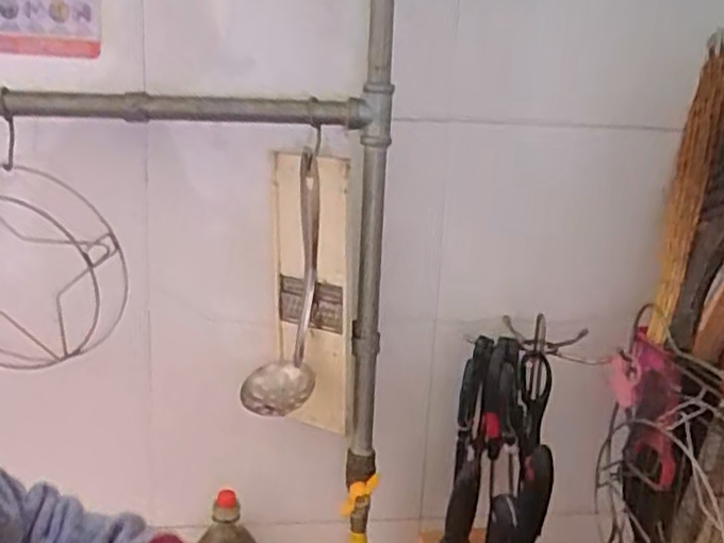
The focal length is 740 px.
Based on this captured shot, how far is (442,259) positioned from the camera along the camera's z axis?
1316 millimetres

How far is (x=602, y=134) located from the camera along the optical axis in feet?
2.576

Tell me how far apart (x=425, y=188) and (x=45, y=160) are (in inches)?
20.64

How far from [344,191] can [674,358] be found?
0.323m

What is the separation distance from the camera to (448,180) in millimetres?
1004

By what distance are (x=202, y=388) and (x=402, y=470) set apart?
0.243m

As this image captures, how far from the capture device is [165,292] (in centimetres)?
78.9

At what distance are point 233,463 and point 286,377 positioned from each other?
167mm

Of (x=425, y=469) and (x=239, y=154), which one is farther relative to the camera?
(x=425, y=469)

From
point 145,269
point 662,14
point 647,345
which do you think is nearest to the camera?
point 662,14

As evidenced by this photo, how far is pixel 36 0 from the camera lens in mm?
659

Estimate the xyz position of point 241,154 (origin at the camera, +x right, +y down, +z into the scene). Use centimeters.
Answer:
(-11.8, -11.4, 72.0)

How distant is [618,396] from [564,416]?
0.062 metres

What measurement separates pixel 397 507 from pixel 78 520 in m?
0.526

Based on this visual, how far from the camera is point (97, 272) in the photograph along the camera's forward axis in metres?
0.647

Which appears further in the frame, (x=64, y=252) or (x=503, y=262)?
(x=503, y=262)

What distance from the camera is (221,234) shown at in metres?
0.765

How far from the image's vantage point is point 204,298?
0.785 metres

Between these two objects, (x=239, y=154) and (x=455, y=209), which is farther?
(x=455, y=209)

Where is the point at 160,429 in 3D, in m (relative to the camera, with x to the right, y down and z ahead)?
(-0.224, 0.176, 0.818)

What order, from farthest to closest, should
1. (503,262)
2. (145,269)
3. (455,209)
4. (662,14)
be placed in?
(503,262) > (455,209) > (145,269) > (662,14)

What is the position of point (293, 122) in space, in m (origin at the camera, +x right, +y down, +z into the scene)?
(-0.061, -0.132, 0.660)

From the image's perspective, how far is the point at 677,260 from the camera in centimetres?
73.1
